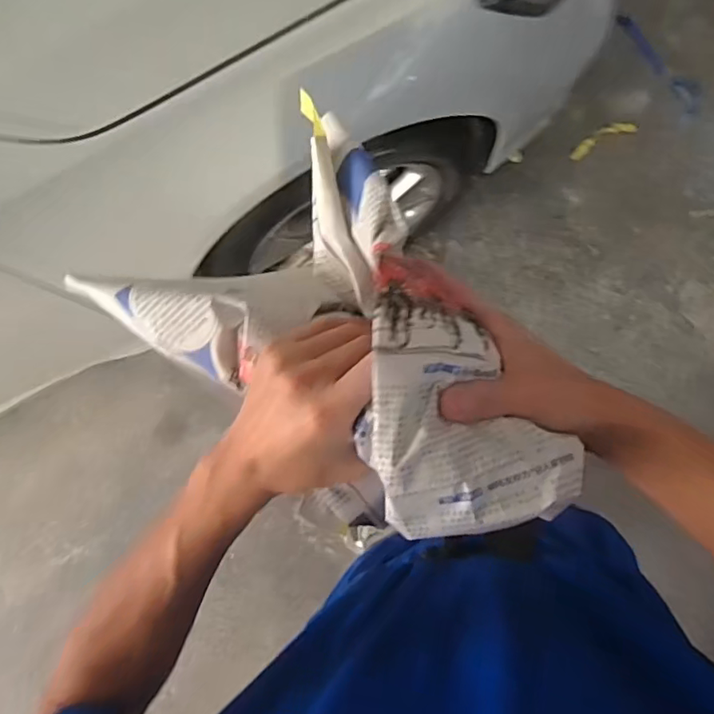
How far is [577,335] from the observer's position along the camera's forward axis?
1.44m

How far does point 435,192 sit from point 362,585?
963 mm

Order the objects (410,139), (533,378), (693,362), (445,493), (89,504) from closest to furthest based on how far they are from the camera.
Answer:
(445,493) < (533,378) < (410,139) < (693,362) < (89,504)

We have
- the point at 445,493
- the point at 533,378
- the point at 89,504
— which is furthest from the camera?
the point at 89,504

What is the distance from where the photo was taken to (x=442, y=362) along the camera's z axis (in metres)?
0.29

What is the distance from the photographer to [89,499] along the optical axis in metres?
1.58

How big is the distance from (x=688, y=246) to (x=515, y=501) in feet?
4.56

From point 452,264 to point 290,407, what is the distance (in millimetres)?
1341

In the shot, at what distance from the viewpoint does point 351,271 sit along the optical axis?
357 mm

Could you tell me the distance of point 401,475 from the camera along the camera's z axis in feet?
0.95

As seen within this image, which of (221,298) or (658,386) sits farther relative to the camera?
(658,386)

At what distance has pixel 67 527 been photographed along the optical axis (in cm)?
159.1

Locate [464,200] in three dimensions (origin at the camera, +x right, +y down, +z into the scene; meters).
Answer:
(0.290, -0.424, 1.524)

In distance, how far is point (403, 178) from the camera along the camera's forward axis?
3.842ft

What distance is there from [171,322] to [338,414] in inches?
5.67

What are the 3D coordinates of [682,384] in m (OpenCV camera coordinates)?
(0.796, 0.067, 1.379)

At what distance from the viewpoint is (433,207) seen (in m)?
1.32

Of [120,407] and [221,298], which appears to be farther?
[120,407]

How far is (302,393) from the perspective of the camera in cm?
30.0

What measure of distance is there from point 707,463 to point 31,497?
1.88 metres

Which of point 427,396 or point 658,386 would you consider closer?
point 427,396

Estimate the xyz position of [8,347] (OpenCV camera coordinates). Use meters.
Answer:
(-0.799, -0.023, 1.292)

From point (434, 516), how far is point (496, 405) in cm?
7.1
